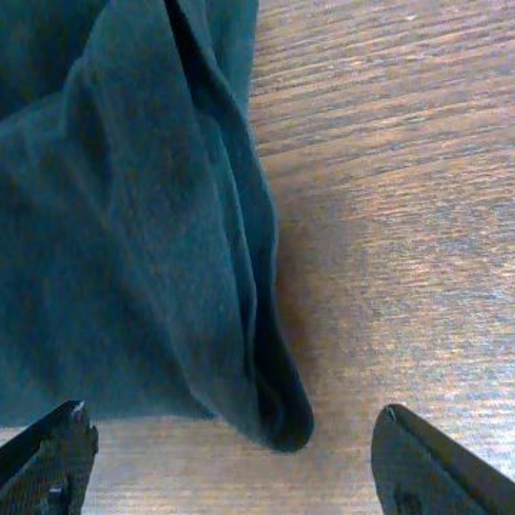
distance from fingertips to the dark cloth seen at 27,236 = 8.1cm
